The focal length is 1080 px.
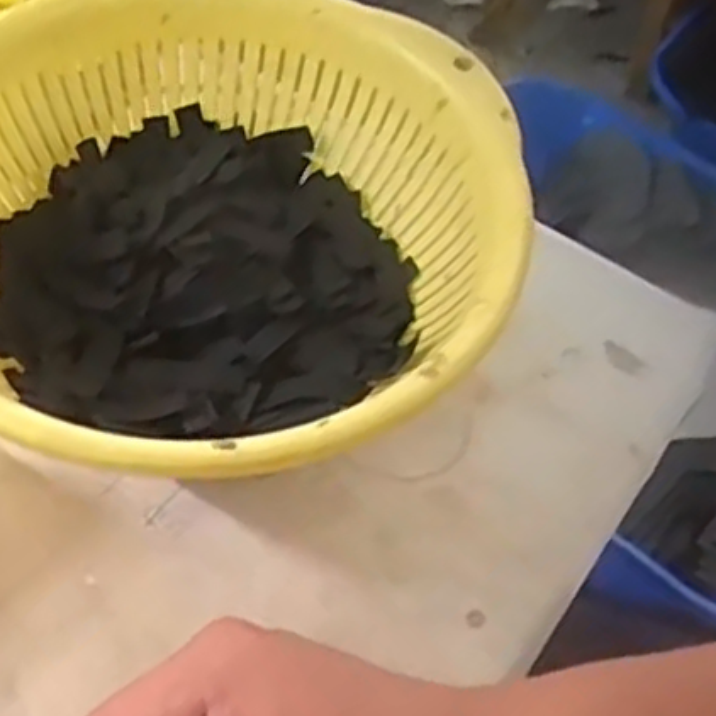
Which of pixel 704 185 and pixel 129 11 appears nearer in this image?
pixel 129 11

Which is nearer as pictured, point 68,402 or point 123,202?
point 68,402

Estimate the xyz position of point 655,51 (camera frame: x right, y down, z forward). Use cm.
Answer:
(31.7, -32.7, 116.0)

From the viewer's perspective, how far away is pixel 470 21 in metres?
1.374

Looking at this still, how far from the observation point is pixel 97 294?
19.56 inches

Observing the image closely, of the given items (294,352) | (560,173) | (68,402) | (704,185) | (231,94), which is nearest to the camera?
(68,402)

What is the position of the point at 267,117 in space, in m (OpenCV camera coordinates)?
(-0.048, -0.127, 0.566)

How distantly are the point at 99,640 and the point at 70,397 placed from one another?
0.330 ft

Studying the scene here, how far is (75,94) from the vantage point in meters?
0.535

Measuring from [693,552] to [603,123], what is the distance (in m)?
0.433

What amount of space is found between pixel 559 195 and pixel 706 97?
0.175m

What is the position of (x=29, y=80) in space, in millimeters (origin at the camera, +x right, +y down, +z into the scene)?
(-162, -137, 518)

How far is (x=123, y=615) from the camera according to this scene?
45.2 cm

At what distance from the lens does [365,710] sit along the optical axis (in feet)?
0.931

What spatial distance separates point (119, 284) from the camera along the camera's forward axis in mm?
500

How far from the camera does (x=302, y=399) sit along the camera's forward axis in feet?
1.602

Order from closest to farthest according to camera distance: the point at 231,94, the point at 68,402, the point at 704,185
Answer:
the point at 68,402 < the point at 231,94 < the point at 704,185

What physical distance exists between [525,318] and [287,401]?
0.435 feet

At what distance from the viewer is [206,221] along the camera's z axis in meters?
0.514

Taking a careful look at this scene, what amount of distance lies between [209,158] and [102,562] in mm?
206

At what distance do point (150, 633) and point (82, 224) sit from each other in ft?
0.634

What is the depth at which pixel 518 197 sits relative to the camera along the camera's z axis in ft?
1.529

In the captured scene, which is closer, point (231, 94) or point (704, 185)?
point (231, 94)
